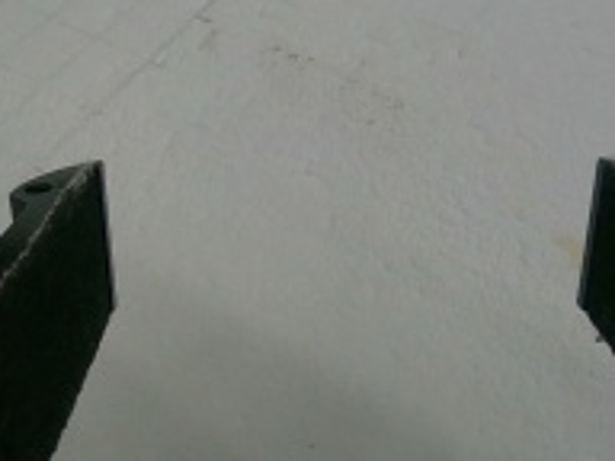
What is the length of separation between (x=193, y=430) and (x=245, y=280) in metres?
0.036

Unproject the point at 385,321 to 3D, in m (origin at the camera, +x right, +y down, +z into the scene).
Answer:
(0.017, 0.020, 0.157)

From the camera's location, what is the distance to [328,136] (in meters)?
0.187

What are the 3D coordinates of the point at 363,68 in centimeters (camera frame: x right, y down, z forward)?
(1.6, -4.7, 20.1)

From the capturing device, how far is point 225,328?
0.507 feet

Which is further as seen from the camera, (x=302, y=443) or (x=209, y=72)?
(x=209, y=72)

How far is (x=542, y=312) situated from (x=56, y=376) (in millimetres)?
113

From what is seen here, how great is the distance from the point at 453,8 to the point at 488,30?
0.014m

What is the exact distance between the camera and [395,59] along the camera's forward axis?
204 mm

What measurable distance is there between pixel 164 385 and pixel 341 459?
3.9cm

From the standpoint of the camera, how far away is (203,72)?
0.652 feet

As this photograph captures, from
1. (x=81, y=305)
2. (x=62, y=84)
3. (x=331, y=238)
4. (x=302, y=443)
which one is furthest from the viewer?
(x=62, y=84)

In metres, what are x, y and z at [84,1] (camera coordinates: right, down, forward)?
(-0.072, -0.074, 0.215)

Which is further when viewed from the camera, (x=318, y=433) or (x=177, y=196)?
(x=177, y=196)

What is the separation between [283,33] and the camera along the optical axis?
20.9 centimetres

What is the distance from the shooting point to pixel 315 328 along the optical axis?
155mm

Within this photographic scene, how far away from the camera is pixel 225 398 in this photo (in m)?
0.146

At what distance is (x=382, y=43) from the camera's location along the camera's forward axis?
8.20 inches

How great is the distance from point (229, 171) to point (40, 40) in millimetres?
79

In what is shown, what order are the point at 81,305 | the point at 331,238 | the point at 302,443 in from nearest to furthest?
1. the point at 81,305
2. the point at 302,443
3. the point at 331,238

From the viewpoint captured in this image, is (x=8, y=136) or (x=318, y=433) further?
(x=8, y=136)

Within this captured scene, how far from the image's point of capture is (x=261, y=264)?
0.539ft

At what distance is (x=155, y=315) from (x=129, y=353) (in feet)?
0.034
